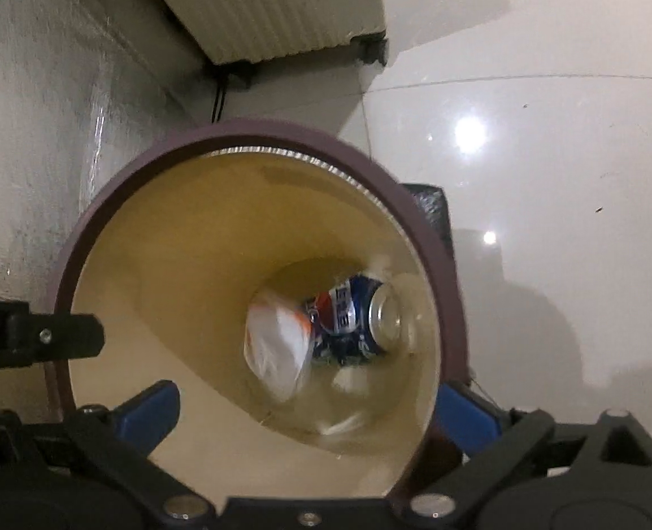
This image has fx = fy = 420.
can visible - True
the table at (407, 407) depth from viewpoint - Not in frame
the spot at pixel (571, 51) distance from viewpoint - 68.7cm
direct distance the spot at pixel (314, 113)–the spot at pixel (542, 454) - 77.2cm
